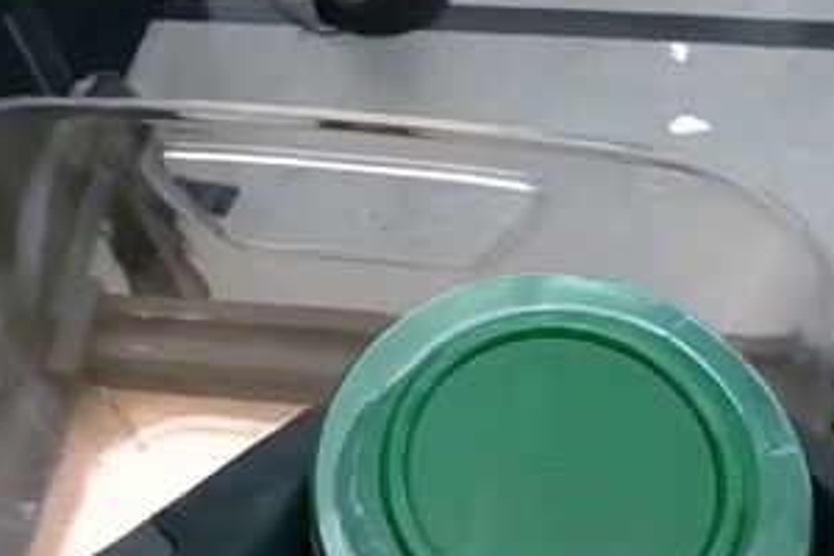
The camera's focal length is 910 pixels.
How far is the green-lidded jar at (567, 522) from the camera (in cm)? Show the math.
Actual span ~ 4.4 cm
Edges: (315, 522), (813, 522)
Span in pixels = 813 - 315 = 498 px
Depth = focal length * actual span / span in pixels = 910 * 4.4 / 498 = 8.0 cm
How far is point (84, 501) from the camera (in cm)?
24.0
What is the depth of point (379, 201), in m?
0.174
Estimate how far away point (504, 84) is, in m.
1.556
